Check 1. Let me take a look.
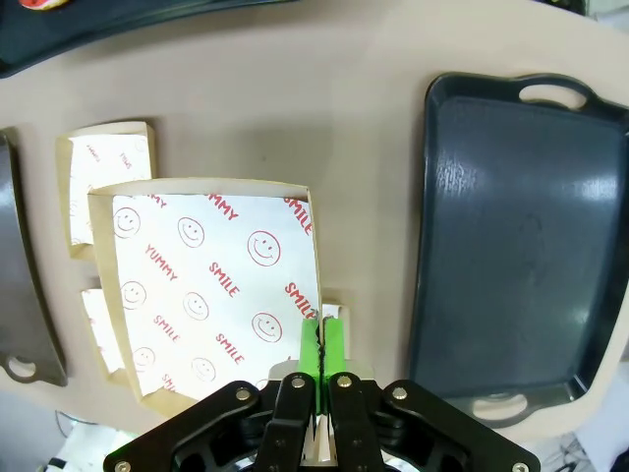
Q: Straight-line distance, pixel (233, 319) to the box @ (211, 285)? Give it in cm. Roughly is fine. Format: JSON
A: {"result_cm": 2}
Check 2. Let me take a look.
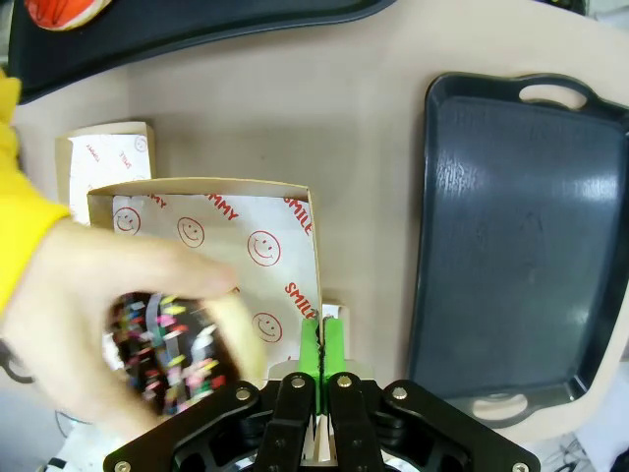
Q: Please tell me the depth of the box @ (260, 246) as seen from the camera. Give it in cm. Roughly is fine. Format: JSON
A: {"result_cm": 16}
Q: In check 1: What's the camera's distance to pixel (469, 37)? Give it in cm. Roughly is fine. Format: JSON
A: {"result_cm": 28}
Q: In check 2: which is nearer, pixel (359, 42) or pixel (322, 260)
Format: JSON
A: {"result": "pixel (359, 42)"}
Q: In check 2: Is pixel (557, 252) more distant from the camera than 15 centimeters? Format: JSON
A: {"result": true}
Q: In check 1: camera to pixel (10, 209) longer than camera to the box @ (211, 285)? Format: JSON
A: {"result": true}
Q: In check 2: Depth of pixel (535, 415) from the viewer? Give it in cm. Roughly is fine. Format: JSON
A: {"result_cm": 42}
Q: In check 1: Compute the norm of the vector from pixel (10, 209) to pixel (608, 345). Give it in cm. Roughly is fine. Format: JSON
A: {"result_cm": 87}
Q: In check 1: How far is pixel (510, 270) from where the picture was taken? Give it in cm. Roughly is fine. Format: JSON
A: {"result_cm": 35}
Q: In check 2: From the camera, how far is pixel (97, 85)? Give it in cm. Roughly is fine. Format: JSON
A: {"result_cm": 31}
